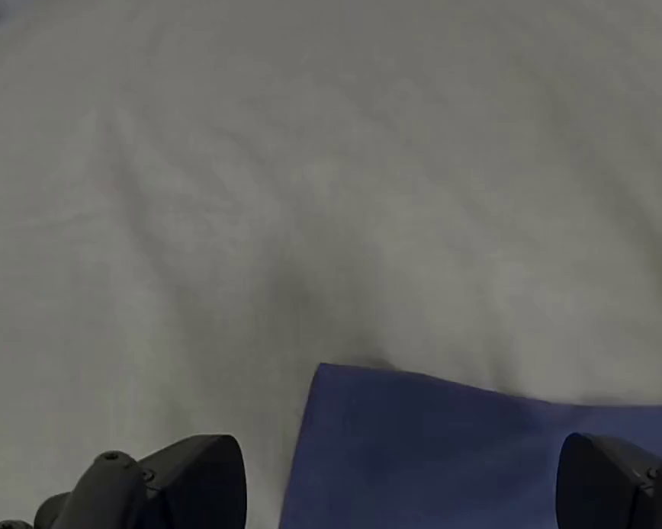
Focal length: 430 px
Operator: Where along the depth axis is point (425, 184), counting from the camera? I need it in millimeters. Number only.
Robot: 221
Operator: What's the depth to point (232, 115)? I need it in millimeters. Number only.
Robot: 275
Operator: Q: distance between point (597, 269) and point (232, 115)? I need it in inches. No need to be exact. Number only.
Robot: 9
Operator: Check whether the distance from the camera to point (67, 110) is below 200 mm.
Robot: no
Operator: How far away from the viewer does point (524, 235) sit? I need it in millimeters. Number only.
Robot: 196
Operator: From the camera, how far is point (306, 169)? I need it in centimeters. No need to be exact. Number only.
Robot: 24
